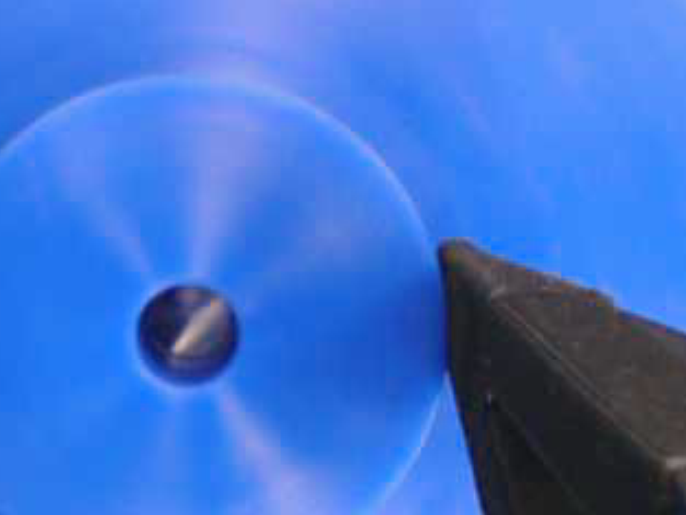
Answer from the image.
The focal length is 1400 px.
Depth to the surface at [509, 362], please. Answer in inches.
5.4in

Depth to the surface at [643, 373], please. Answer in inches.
4.7in

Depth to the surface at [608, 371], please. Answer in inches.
4.7in

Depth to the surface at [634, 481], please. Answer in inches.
4.2in

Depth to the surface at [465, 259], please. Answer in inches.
6.2in

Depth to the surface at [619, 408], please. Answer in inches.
4.4in

